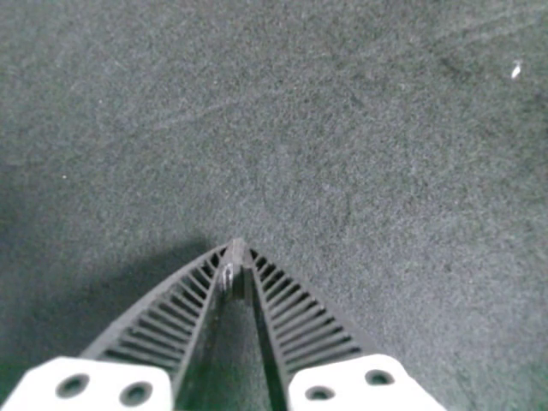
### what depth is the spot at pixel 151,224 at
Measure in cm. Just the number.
14.4

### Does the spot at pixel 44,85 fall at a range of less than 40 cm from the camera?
yes

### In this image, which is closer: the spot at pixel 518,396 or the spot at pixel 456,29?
spot at pixel 518,396

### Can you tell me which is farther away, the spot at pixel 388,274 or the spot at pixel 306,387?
spot at pixel 388,274

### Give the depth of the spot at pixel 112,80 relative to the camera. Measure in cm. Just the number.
15.9

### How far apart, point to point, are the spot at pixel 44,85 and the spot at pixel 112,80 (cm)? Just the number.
2.8

